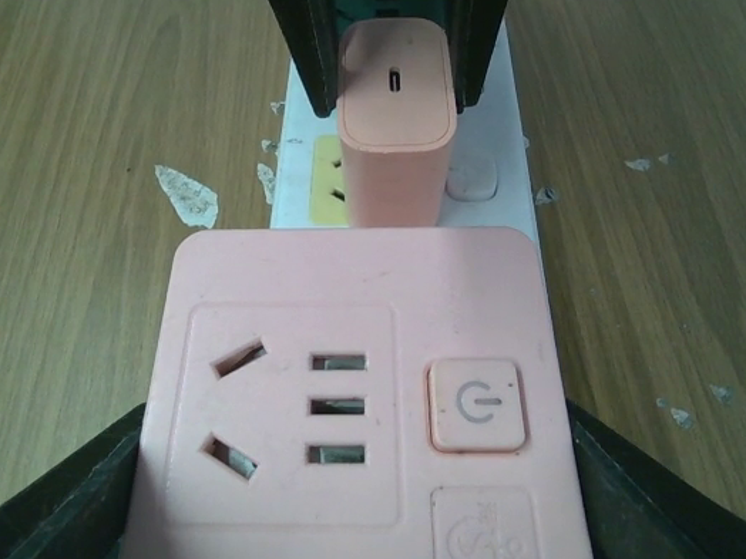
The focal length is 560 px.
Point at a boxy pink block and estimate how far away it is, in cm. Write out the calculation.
Location: (356, 418)
Opposite edges: (148, 404), (564, 404)
Size in the image = 564 - 148 = 416 px
Actual size ≈ 5.8 cm
Distance from the camera = focal length · actual size / size in the image = 560 · 5.8 / 416 = 7.8 cm
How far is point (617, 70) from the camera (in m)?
0.228
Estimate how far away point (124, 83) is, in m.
0.236
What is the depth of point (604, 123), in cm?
21.4
